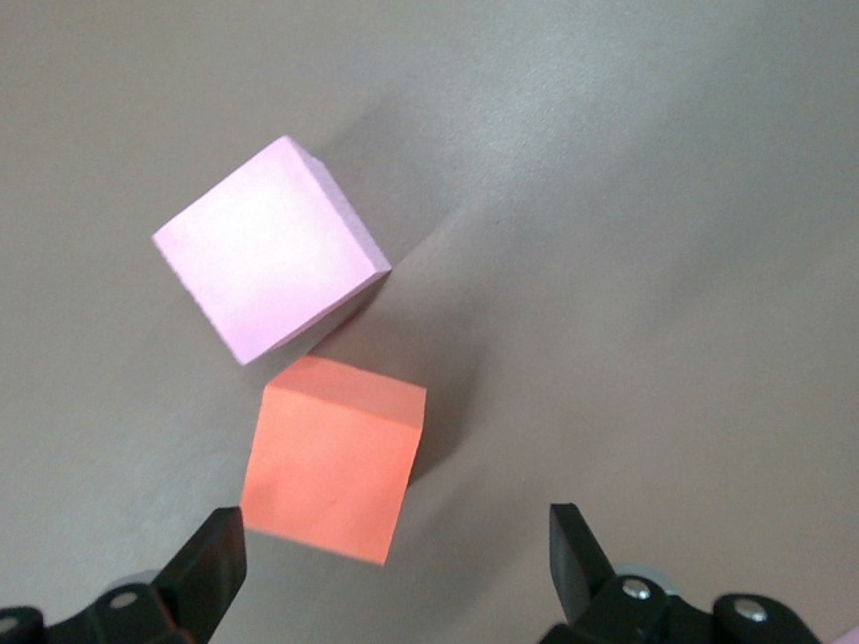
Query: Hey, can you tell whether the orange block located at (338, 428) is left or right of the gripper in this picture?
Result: Left
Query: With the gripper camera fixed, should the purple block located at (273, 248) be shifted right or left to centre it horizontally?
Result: Right
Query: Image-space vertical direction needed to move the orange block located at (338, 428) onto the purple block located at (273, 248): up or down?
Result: Up
